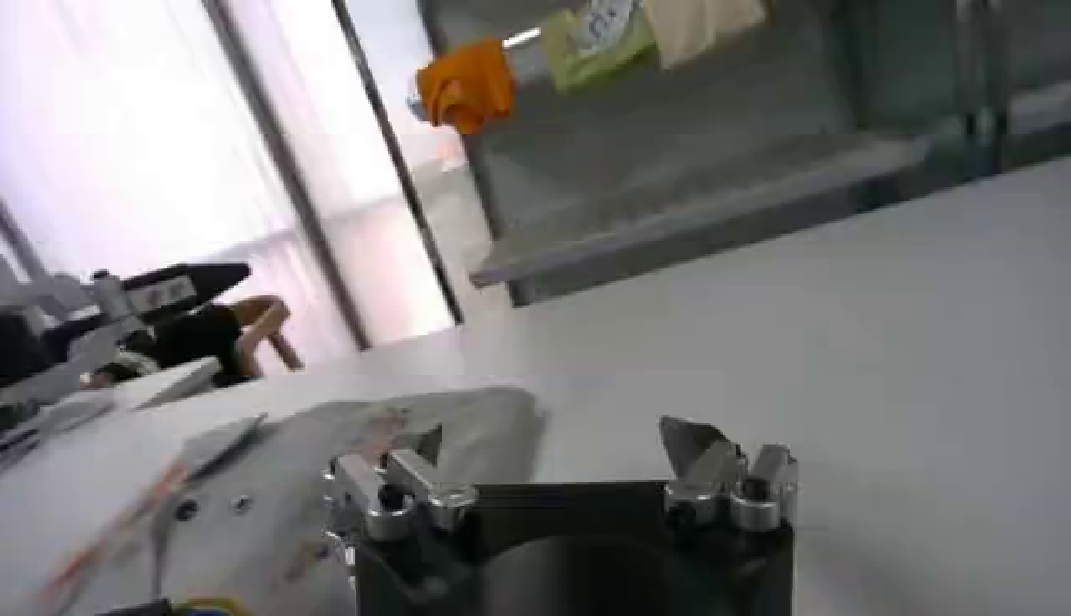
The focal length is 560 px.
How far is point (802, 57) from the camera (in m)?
1.29
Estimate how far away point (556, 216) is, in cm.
145.9
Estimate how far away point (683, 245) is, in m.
1.44
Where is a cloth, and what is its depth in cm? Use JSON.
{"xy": [466, 82], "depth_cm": 105.5}
